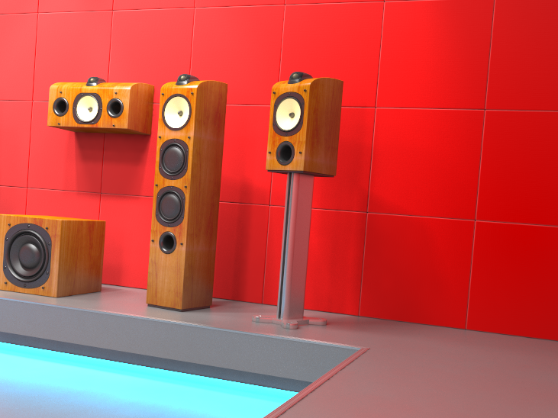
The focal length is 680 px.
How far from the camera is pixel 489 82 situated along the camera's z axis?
3062mm

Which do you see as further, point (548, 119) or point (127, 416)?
point (548, 119)

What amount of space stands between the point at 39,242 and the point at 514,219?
2160mm

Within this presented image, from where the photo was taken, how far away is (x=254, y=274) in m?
3.42

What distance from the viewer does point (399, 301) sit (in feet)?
10.4

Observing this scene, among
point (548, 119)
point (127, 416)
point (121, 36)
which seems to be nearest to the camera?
point (127, 416)

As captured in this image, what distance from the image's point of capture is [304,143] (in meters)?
2.74

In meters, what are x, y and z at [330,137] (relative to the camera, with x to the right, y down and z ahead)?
(0.22, -0.30, 2.87)

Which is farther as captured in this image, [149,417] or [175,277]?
[175,277]

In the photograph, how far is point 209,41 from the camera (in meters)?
3.55

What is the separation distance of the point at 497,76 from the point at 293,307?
1.38 m

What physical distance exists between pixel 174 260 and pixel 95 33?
1.55 m

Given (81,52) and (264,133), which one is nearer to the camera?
(264,133)

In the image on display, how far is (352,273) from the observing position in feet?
10.7

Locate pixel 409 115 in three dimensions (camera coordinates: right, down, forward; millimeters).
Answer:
(610, -435, 3181)

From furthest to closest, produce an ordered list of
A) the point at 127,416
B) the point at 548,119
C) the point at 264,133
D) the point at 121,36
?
the point at 121,36
the point at 264,133
the point at 548,119
the point at 127,416

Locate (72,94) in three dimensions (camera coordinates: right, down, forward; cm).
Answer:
(-107, -60, 356)

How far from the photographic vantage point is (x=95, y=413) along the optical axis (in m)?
2.24

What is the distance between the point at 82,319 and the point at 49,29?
1.89m

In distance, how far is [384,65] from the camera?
3229 millimetres

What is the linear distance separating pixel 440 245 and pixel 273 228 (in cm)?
82

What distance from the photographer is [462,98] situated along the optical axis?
310cm

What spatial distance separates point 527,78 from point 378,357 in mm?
1500
